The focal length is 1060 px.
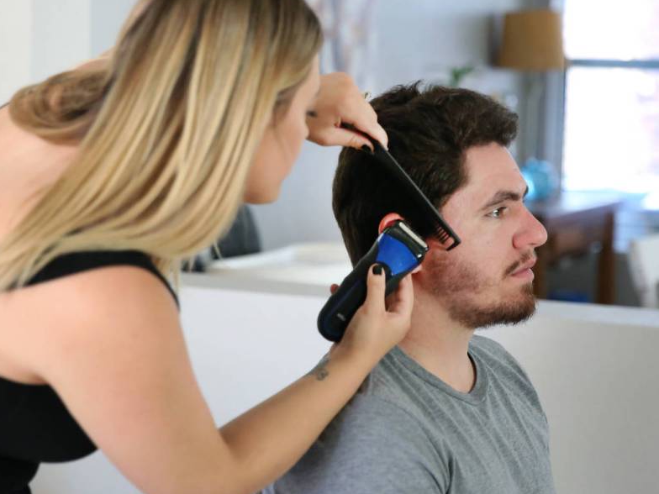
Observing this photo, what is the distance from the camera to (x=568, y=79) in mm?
5622

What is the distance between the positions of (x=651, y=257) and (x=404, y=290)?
7.77ft

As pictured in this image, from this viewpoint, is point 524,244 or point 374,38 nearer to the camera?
point 524,244

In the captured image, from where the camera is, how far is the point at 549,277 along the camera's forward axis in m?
5.52

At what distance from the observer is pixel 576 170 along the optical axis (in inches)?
221

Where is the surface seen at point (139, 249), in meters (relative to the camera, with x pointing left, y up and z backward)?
(0.15, 0.00, -0.83)

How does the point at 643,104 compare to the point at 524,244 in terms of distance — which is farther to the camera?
the point at 643,104

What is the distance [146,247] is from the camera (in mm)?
826

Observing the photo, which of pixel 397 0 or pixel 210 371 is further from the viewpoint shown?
pixel 397 0

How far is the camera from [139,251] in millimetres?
833

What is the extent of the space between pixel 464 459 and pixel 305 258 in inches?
81.2

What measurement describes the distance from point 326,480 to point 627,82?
4.77m

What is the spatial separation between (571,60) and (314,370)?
4845 millimetres

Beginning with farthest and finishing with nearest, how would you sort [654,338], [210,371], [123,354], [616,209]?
[616,209], [210,371], [654,338], [123,354]

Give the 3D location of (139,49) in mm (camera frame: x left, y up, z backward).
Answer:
(154, 160, -858)

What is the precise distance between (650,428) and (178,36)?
1.15m

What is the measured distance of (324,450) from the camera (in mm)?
1072

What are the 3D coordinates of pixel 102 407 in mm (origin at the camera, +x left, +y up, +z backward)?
(175, -124, -818)

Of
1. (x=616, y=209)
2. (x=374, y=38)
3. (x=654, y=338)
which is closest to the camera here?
(x=654, y=338)

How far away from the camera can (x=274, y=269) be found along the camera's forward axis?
113 inches

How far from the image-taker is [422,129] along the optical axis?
1.29 m

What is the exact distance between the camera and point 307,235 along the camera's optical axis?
12.8ft

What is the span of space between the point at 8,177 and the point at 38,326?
0.16m
